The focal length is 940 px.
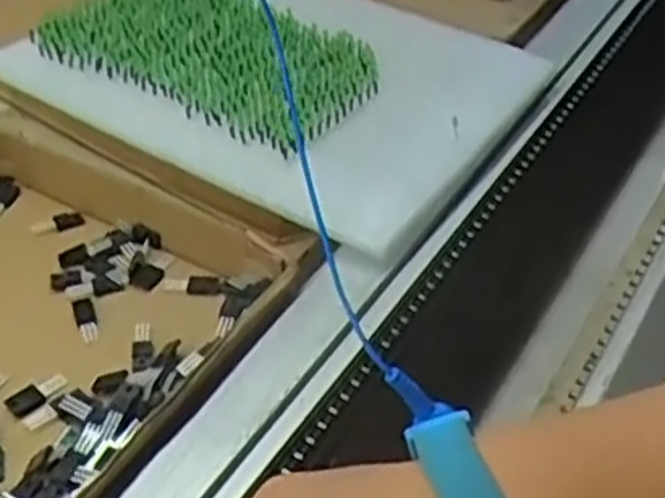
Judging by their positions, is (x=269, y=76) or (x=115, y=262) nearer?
(x=115, y=262)

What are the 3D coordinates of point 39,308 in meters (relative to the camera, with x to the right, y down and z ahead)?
(-0.148, 0.030, 0.489)

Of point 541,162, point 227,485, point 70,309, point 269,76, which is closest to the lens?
point 227,485

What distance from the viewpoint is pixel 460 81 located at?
569mm

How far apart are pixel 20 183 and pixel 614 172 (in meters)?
0.695

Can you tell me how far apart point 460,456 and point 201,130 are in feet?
0.961

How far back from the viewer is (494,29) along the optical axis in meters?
0.766

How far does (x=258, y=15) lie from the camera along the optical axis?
619 millimetres

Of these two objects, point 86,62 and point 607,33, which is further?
point 607,33

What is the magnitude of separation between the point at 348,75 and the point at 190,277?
16.1 cm

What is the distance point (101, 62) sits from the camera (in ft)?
1.930

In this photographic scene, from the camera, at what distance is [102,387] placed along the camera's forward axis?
448 millimetres

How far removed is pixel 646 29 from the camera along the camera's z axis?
85.1cm

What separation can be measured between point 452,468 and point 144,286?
0.239 metres

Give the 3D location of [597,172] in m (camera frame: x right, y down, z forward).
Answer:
(0.302, -0.087, 1.055)

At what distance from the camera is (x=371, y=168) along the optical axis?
0.521m

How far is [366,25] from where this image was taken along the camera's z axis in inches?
23.72

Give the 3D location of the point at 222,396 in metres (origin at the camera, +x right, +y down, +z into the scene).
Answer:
(-0.049, 0.066, 0.426)

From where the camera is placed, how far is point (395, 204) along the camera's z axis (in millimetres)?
495

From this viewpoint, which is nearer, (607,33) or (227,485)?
(227,485)

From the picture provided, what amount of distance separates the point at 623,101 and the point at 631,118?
0.026 metres

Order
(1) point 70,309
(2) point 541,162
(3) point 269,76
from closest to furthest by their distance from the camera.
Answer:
1. (1) point 70,309
2. (3) point 269,76
3. (2) point 541,162

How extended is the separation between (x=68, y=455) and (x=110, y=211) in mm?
166
